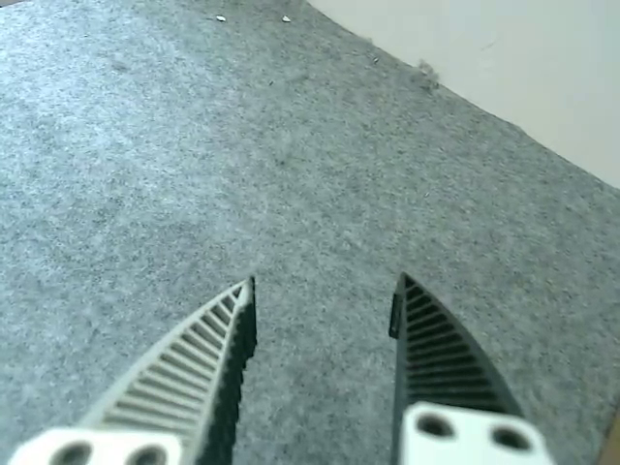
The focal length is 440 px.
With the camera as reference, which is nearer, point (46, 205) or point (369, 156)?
point (46, 205)

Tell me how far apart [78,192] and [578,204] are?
0.39 metres

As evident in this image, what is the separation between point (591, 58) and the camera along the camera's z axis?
36.7 cm

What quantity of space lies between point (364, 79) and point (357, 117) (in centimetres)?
6.6

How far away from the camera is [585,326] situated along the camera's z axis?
0.966 feet

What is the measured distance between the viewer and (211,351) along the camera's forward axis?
98 millimetres

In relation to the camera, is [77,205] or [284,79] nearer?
[77,205]

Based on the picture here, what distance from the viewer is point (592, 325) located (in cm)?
29.7

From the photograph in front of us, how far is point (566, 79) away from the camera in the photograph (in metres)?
0.39

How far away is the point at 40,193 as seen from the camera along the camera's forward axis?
270mm

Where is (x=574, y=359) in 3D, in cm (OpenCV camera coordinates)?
(16.6, 7.9, 27.5)

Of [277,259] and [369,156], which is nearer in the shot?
[277,259]

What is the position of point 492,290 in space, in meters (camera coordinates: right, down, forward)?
(0.123, 0.038, 0.296)

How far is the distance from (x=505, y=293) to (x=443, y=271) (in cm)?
4.4

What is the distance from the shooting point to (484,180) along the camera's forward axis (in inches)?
14.66

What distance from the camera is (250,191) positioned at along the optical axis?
1.002ft

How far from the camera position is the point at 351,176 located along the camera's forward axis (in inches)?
13.35

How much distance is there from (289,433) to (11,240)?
0.19 metres

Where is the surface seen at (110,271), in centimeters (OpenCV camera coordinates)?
(-11.2, 2.1, 24.6)
